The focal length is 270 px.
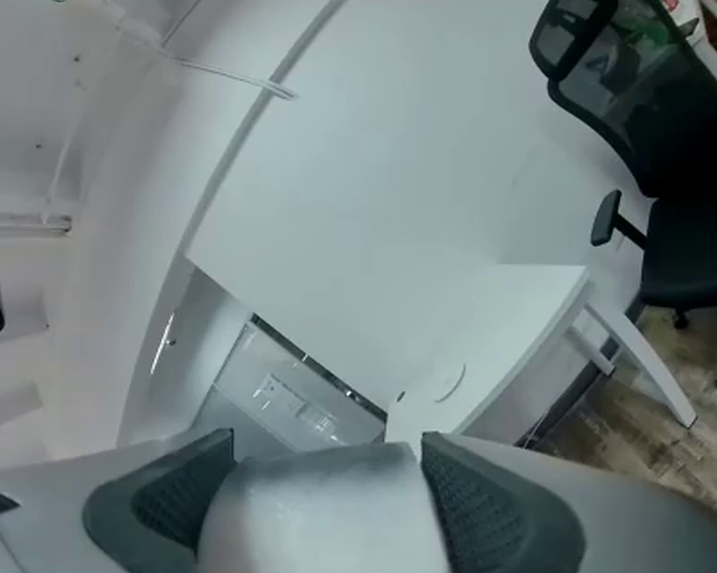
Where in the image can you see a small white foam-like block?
[322, 537]

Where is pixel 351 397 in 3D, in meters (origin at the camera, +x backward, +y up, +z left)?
(-3.765, -1.630, 0.086)

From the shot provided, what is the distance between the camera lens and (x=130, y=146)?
139.3 centimetres

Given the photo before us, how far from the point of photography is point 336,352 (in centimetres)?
133.4

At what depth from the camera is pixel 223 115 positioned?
126.1cm

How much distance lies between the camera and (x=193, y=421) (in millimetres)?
4255

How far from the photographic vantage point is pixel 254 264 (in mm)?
1369

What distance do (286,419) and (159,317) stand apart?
3127 millimetres

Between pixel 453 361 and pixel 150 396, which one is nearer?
pixel 453 361

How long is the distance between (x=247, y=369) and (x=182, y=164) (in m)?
3.451

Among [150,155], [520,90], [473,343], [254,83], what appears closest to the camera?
[473,343]

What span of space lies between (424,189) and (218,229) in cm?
111.0

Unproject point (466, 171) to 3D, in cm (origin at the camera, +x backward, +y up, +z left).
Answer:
(-115.4, 51.9, -49.1)

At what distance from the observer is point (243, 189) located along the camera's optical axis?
1340mm

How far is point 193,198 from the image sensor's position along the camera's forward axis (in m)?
1.343

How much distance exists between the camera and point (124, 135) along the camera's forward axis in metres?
1.389

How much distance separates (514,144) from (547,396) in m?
1.203

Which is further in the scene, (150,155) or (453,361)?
(150,155)
